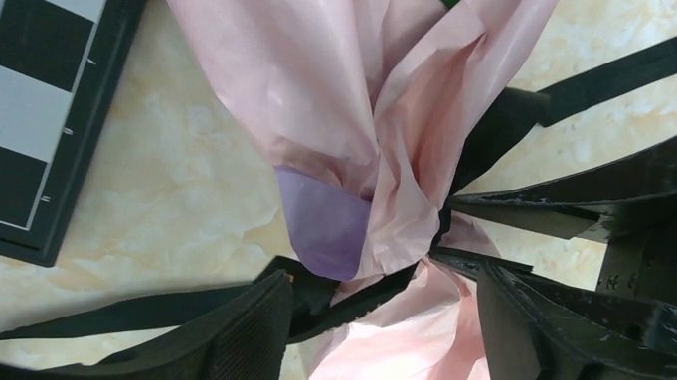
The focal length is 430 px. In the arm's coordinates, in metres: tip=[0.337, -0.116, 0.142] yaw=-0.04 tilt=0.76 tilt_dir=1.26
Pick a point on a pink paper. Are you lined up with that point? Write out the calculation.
Pink paper: at (360, 73)
Going straight down, the gripper lands at: (366, 251)
Error right in the picture ≈ -0.003 m
Error up in the picture ≈ 0.075 m
Picture right, in the arm's axes = (cos(yaw), sin(yaw)) = (cos(-0.04), sin(-0.04)) = (0.999, -0.040)
Picture up, in the arm's axes = (-sin(yaw), cos(yaw)) = (0.040, 0.999)
Move = error right · picture right + error up · picture up = -0.003 · (0.999, -0.040) + 0.075 · (0.040, 0.999) = (0.000, 0.075) m
New position = tip + move = (0.337, -0.116) + (0.000, 0.075) = (0.337, -0.041) m
Length of the move = √(0.000² + 0.075²) = 0.075 m
Lined up (within 0.02 m)? 0.075 ≥ 0.02, so no
